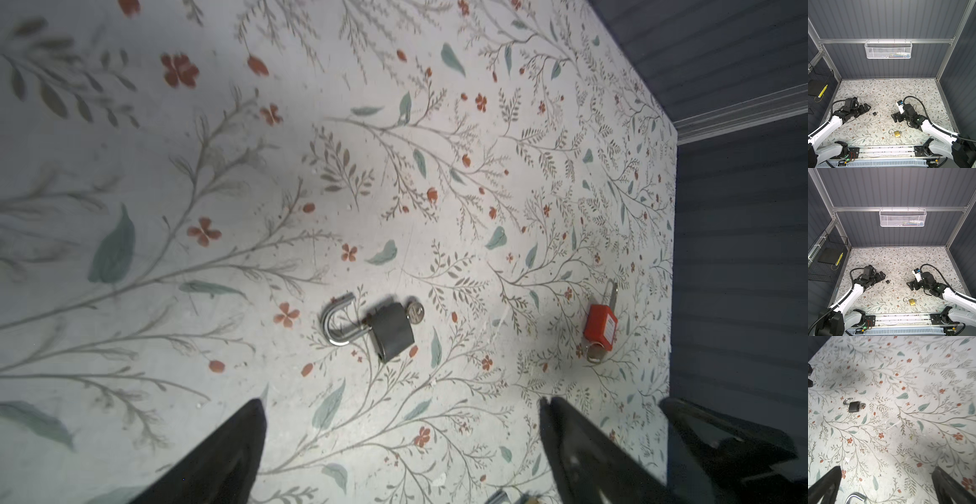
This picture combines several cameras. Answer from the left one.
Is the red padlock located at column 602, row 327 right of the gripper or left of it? Right
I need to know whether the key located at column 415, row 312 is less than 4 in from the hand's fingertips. No
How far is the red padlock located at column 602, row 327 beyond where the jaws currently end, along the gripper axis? Roughly 22.4 cm
